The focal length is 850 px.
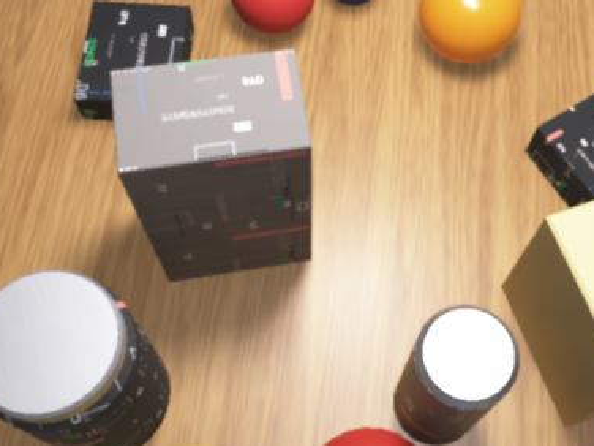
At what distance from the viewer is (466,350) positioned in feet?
1.37

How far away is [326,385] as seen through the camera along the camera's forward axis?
21.58 inches

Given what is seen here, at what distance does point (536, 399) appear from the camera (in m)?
0.54

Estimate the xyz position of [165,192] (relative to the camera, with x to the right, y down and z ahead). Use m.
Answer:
(-0.068, -0.016, 0.448)

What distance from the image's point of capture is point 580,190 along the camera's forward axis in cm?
56.4

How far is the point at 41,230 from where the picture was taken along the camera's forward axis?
1.945 feet

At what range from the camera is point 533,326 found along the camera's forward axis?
531 millimetres

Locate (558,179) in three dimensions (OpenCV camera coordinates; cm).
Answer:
(18.4, -3.0, 58.4)

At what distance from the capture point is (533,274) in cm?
50.2

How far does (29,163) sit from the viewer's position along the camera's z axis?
0.61 meters

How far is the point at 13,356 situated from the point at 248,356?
17.6 cm

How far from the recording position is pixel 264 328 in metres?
0.56

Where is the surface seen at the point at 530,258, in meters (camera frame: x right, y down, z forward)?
(0.139, 0.021, 0.499)
